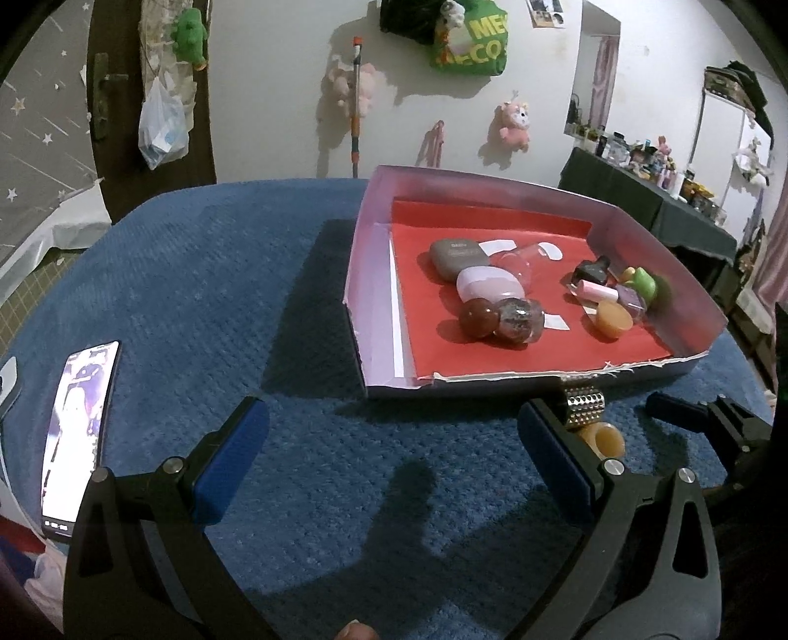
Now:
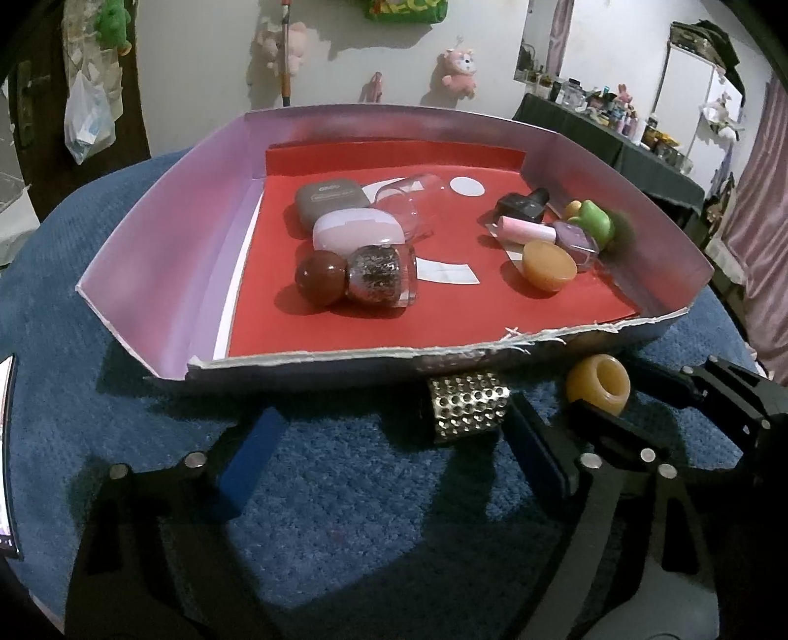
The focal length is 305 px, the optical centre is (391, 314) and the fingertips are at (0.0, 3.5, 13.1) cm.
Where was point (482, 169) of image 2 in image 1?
[558, 235]
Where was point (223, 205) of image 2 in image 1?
[364, 245]
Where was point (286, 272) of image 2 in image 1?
[438, 309]
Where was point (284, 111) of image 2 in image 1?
[406, 169]
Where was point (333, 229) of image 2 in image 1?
[479, 282]
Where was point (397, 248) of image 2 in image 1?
[528, 302]
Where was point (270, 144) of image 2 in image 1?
[395, 196]
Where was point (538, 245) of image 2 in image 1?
[607, 303]
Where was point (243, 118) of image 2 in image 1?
[377, 172]
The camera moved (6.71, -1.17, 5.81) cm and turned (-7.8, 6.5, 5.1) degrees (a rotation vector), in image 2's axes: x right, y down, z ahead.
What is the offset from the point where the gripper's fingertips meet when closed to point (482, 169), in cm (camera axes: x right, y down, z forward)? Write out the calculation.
Match in image 1: (558, 235)
Lens distortion: too large to triangulate
Depth ≈ 27.5 cm
Right of the camera ≈ 9.3 cm
Down from the camera ≈ -14.8 cm
From the fingertips = (right, down, depth) − fingertips = (9.3, -14.8, 27.5) − (0.0, 3.5, 13.1) = (9.3, -18.3, 14.4) cm
Would the fingertips close on that exact spot? no
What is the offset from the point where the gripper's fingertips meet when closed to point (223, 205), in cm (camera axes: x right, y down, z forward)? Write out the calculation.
Match in image 1: (364, 245)
Lens distortion: too large to triangulate
Depth ≈ 18.2 cm
Right of the camera ≈ -11.8 cm
Down from the camera ≈ -7.7 cm
From the fingertips = (right, down, depth) − fingertips = (-11.8, -7.7, 18.2) − (0.0, 3.5, 13.1) = (-11.8, -11.2, 5.1) cm
Would the fingertips close on that exact spot? no
